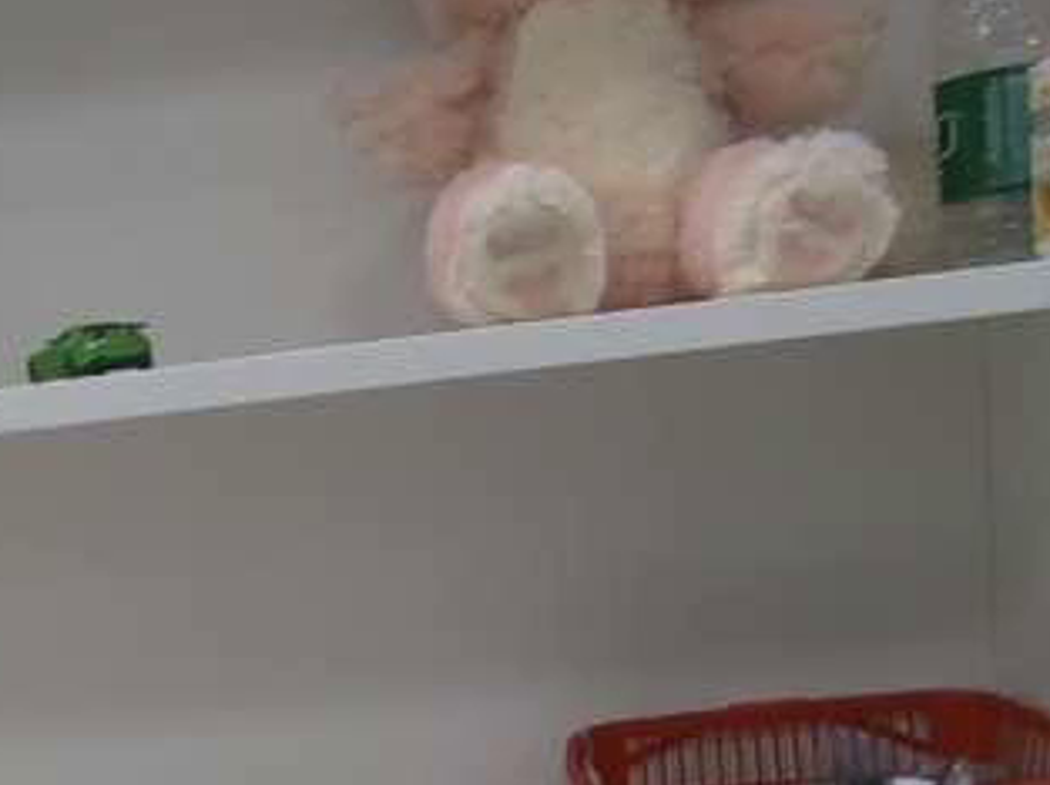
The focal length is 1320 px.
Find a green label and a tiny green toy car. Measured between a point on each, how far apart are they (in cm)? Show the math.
Green label: pixel (984, 109), depth: about 57.3 cm
Tiny green toy car: pixel (92, 350), depth: about 57.7 cm
Offset across the image: about 40.5 cm
Depth offset = 57.7 - 57.3 = 0.4 cm
Total distance = sqrt(offset across the image^2 + depth offset^2) = sqrt(40.5^2 + 0.4^2) = 40.5 cm
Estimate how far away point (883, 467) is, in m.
0.74
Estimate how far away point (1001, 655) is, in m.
0.74
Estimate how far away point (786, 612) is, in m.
0.76
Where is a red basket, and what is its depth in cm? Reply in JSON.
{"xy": [655, 769], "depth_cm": 77.4}
